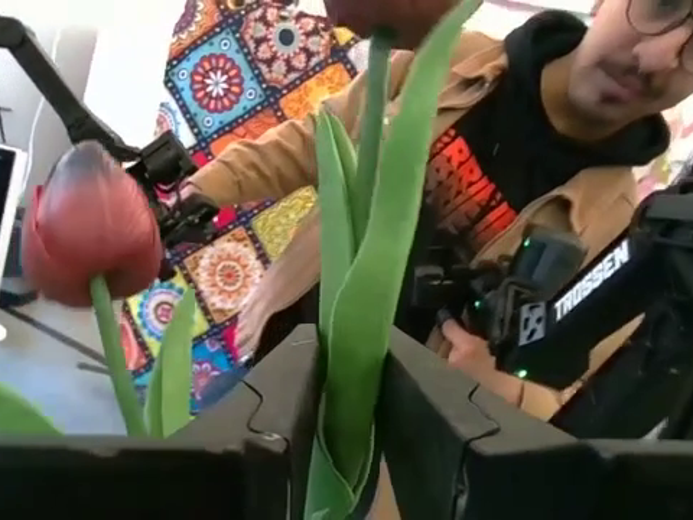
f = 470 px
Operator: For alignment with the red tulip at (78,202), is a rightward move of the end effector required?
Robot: no
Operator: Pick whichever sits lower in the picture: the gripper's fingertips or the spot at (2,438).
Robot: the spot at (2,438)
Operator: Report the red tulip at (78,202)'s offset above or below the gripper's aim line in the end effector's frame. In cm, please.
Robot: up 2.9
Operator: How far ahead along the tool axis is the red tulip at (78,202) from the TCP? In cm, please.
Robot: 2.4
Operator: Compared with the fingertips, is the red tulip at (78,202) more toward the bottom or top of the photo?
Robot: top
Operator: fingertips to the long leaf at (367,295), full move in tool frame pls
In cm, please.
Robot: right 0.3; up 1.8; back 1.2
